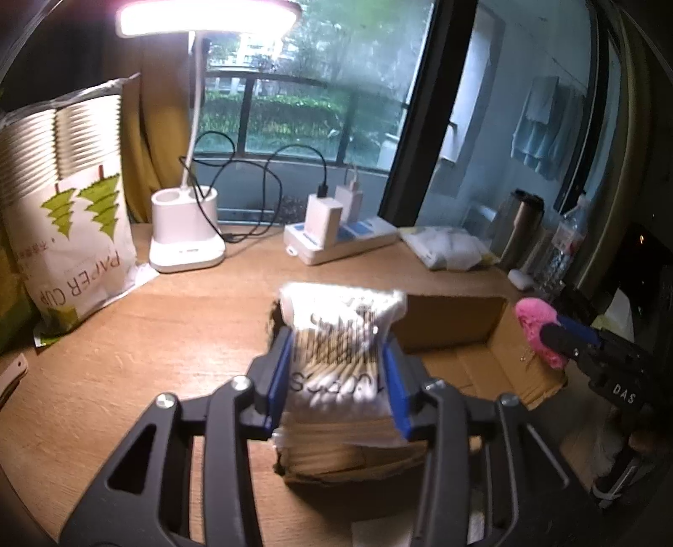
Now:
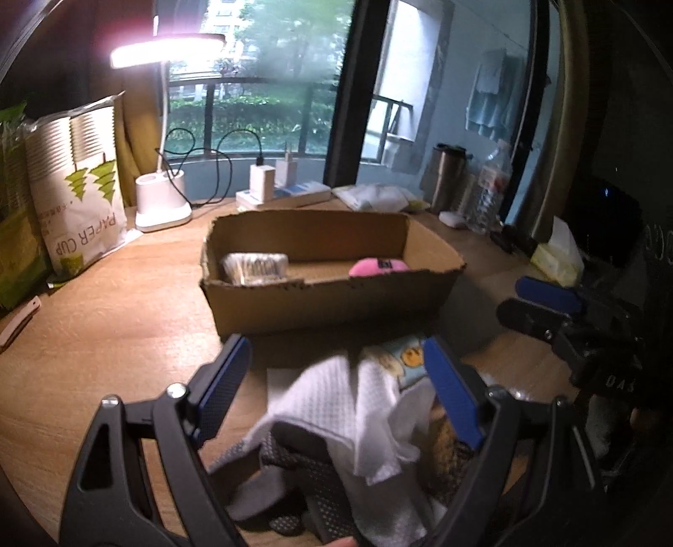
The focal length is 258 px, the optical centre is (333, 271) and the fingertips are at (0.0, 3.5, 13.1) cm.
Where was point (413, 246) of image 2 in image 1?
[504, 337]
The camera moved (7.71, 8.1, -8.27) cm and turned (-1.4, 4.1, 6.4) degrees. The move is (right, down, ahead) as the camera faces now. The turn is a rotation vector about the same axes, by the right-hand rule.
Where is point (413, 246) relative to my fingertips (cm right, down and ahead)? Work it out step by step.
Same point in image 1: (504, 337)
Lens distortion: too large to triangulate
Depth by eye ~ 34.6 cm
Right of the camera ~ 11.1 cm
Down from the camera ~ -3.5 cm
Offset = (right, down, depth) - fingertips = (11.1, -3.5, 34.6) - (0.0, 3.5, 13.1) = (11.1, -7.0, 21.5) cm
Is that point where the fingertips would close? no
